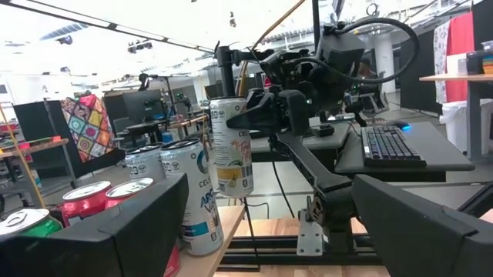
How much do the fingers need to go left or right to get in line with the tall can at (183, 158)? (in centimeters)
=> 9cm left
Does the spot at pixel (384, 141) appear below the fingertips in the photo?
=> no
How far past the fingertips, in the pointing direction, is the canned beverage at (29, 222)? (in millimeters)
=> roughly 101mm
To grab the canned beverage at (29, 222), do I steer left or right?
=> left
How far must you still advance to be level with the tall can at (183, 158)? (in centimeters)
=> roughly 19cm
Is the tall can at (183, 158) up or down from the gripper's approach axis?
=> down
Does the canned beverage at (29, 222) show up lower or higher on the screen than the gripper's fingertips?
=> lower
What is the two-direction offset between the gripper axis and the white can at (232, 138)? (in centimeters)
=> 4cm left, then 7cm down
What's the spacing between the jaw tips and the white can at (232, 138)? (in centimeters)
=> roughly 26cm
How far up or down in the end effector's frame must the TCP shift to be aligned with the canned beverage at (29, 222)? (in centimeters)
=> 10cm down
